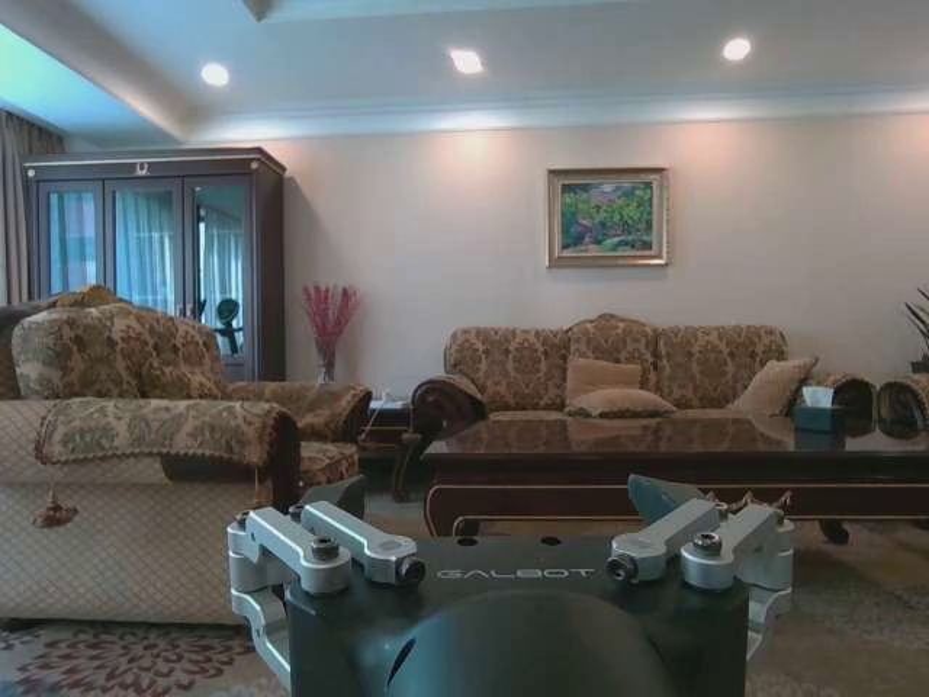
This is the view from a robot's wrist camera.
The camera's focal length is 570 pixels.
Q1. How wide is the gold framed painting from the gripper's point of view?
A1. 771 millimetres.

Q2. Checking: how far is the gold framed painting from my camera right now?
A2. 3789 millimetres.

